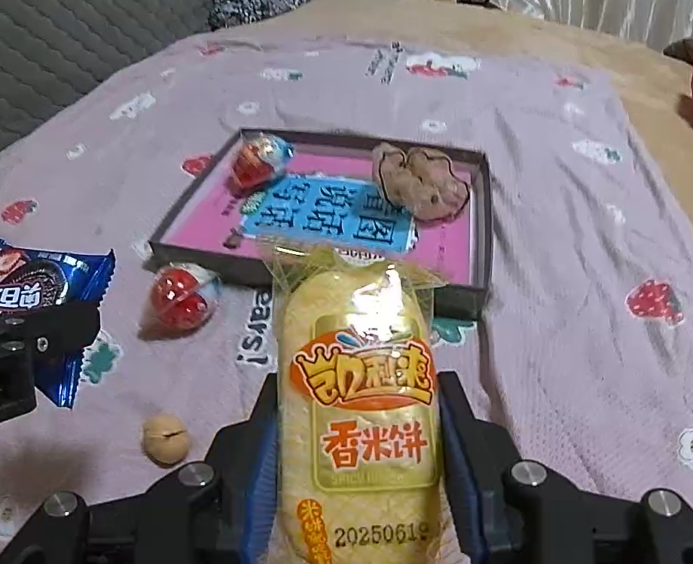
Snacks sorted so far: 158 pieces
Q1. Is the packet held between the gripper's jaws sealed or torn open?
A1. It looks sealed.

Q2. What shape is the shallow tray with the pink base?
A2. Rectangular

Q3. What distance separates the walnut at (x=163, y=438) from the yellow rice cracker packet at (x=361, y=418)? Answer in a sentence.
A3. Measured in 3D, the distance from the walnut at (x=163, y=438) to the yellow rice cracker packet at (x=361, y=418) is 0.212m.

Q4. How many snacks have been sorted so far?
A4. 158 pieces

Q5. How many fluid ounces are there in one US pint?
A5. There are 16 US fluid ounces in one US pint.

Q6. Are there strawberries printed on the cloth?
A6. Yes, there are.

